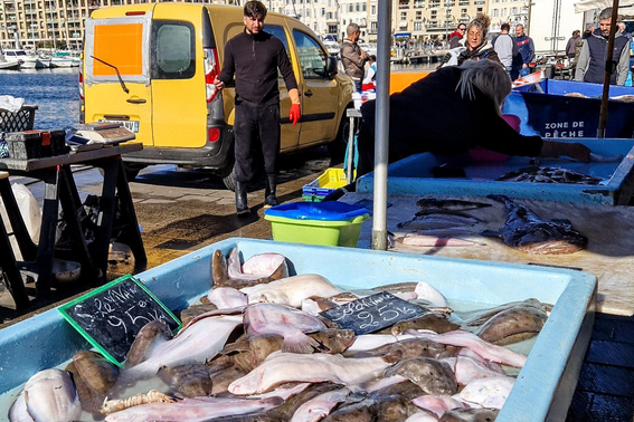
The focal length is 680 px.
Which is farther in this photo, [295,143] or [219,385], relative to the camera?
[295,143]

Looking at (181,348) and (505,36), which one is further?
(505,36)

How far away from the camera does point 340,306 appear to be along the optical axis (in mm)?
2988

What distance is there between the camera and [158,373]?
248 centimetres

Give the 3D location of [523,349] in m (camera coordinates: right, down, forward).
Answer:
(0.81, 0.55, 2.69)

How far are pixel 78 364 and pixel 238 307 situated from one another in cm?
74

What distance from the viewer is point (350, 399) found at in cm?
221

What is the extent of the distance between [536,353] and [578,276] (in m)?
0.90

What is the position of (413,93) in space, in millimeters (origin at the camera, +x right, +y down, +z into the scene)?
(839, -1031, 6010)

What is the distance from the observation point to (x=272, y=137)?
7.35 meters

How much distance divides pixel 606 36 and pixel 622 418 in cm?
1051

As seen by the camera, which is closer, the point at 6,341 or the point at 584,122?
the point at 6,341

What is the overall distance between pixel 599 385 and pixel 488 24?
755cm

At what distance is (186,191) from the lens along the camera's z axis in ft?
29.7

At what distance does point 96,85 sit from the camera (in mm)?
8571

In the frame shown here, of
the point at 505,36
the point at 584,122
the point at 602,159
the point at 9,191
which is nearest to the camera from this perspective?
the point at 9,191

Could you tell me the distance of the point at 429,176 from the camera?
601 centimetres

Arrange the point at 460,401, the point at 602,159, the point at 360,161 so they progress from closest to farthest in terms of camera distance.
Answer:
the point at 460,401 < the point at 360,161 < the point at 602,159

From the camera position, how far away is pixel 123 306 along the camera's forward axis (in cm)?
279

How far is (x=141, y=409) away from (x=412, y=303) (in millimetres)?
1303

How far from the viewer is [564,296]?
2.72 meters

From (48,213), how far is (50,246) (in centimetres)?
23

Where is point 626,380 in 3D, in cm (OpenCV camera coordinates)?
(165, 90, 367)
